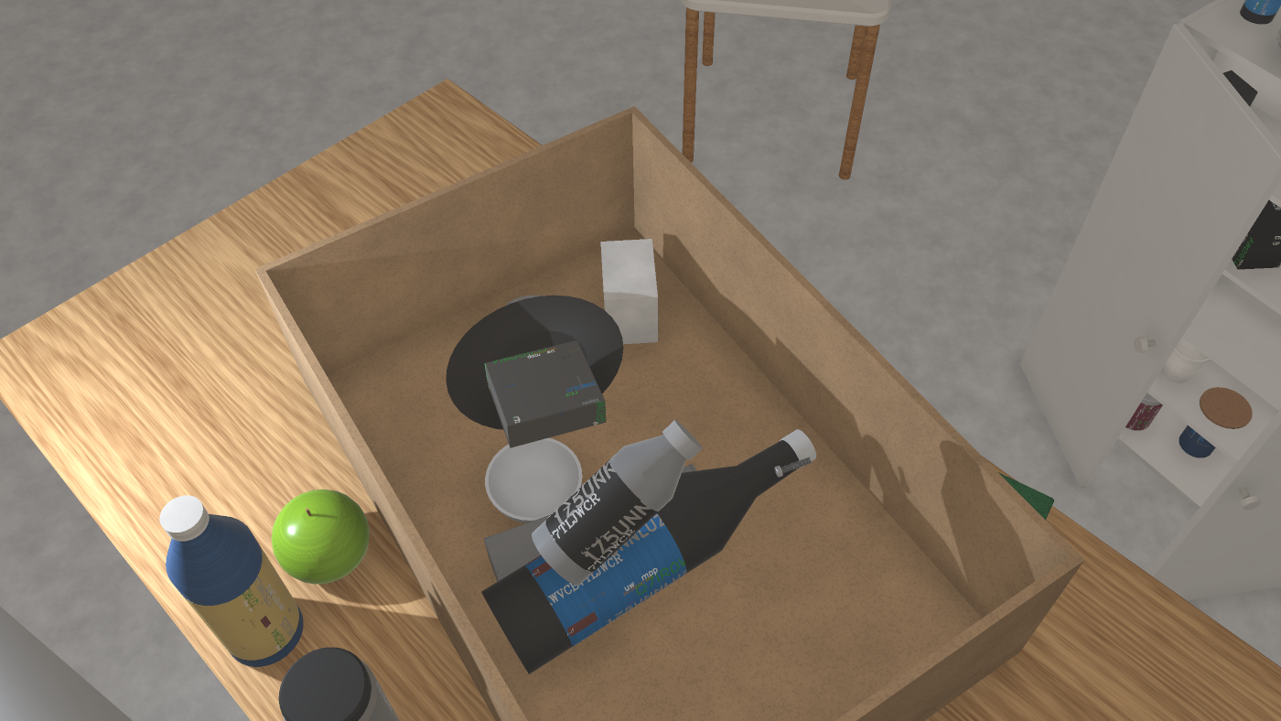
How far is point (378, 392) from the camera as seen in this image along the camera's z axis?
107.0 centimetres

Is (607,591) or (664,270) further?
(664,270)

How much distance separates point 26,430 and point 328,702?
0.529 metres

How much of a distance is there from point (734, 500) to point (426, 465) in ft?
1.021

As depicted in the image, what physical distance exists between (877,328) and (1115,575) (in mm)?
1367

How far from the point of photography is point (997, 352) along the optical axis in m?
2.242

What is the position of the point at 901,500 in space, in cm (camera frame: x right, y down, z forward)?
(23.2, 12.5, 94.9)

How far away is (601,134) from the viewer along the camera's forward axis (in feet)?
3.498

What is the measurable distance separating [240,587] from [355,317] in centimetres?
32.5

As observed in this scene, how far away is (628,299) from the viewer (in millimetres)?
1048

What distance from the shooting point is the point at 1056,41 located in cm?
287.6

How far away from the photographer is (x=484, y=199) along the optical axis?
1.037 metres

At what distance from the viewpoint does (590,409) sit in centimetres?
89.2

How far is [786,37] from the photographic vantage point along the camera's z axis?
114.19 inches

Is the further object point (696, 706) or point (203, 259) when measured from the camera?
point (203, 259)

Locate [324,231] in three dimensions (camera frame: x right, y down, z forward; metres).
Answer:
(-0.358, -0.145, 1.210)

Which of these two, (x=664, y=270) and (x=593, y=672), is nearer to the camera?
(x=593, y=672)

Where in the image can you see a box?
[544,393]
